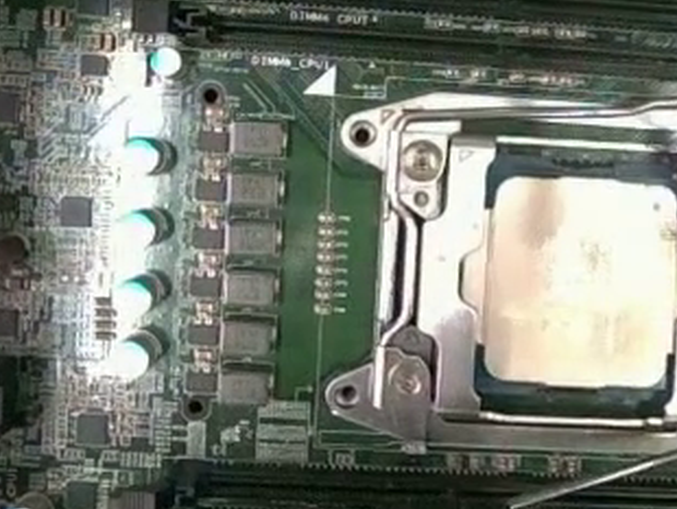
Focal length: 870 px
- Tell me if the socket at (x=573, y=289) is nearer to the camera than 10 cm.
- No.
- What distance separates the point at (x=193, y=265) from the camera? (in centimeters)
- 18.8 cm.
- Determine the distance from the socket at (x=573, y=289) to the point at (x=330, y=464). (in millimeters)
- 65 mm.
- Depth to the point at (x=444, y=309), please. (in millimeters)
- 182 mm.
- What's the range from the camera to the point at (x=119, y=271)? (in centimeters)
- 18.9 cm.
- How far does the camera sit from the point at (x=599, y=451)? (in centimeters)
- 18.9 cm.
